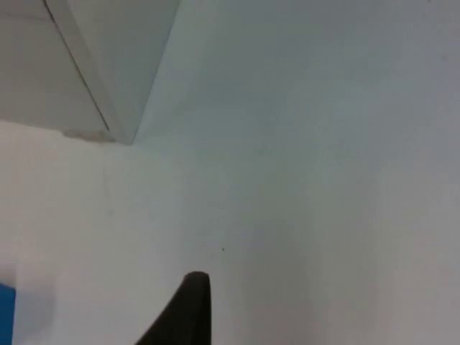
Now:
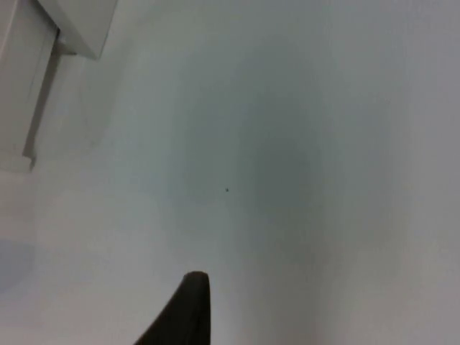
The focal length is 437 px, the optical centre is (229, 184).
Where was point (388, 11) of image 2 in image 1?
[350, 111]
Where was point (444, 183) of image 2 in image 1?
[406, 245]
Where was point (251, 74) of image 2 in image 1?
[243, 157]
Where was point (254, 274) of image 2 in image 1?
[246, 323]
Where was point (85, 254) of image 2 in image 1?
[99, 306]
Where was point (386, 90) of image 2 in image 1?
[352, 170]
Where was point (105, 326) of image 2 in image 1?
out of view
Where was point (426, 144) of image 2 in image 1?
[388, 213]
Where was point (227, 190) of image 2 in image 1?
[223, 249]
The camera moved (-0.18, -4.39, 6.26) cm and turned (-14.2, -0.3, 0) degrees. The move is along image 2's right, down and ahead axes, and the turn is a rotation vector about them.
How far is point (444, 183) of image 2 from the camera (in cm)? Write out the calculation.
In image 1: (406, 245)
Lens distortion: small
With the camera's turn undone = (406, 245) rotated by (14.2, 0.3, 0) degrees = (408, 136)
Parallax in y = 136 − 183 = -47 px
Pixels from centre = 136 − 184 = -48 px
Depth = (focal length × move down − pixels from centre × move ahead) / parallax = (437 × (-4.39) − (-48) × 6.26) / (-47) = (-1918.43 − (-300.48)) / (-47) = -1617.95 / (-47) = 34.4 cm
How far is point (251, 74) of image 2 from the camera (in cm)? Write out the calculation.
In image 1: (243, 157)
Lens distortion: small
With the camera's turn undone = (243, 157) rotated by (14.2, 0.3, 0) degrees = (246, 44)
Parallax in y = 44 − 74 = -30 px
Pixels from centre = 44 − 184 = -140 px
Depth = (focal length × move down − pixels from centre × move ahead) / parallax = (437 × (-4.39) − (-140) × 6.26) / (-30) = (-1918.43 − (-876.4)) / (-30) = -1042.03 / (-30) = 34.7 cm
